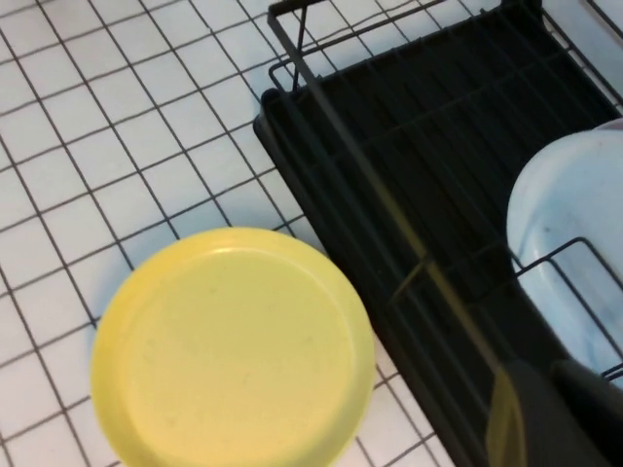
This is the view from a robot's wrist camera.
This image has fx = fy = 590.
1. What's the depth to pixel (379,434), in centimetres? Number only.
44.6
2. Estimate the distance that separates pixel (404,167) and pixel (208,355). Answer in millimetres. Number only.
235
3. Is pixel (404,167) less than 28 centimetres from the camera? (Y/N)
N
